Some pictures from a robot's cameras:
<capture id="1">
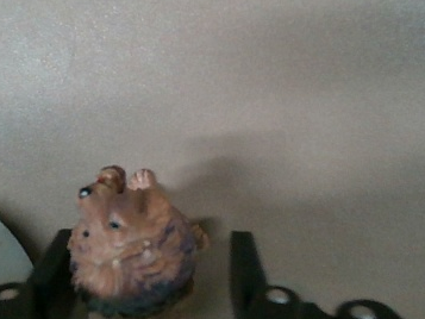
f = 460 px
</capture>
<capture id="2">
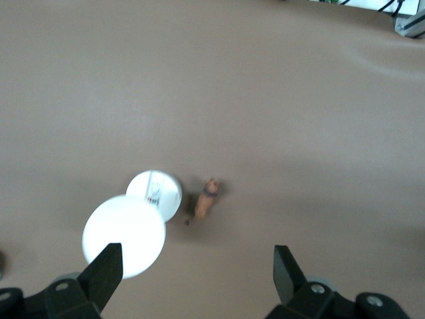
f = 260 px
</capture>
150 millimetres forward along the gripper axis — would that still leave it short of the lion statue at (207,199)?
yes
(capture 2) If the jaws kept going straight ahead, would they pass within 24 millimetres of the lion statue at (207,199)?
no
